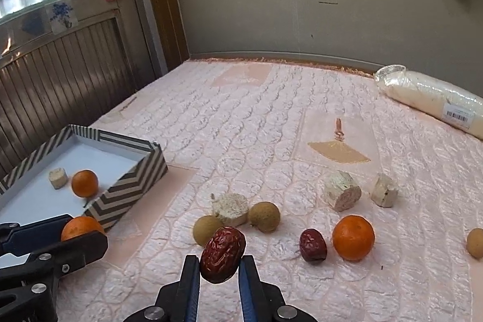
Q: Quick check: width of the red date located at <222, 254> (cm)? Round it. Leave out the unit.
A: 2
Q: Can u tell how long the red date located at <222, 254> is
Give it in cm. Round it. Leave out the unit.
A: 3
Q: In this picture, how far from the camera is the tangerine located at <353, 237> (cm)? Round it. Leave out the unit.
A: 16
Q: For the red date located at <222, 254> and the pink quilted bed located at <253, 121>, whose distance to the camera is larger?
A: pink quilted bed
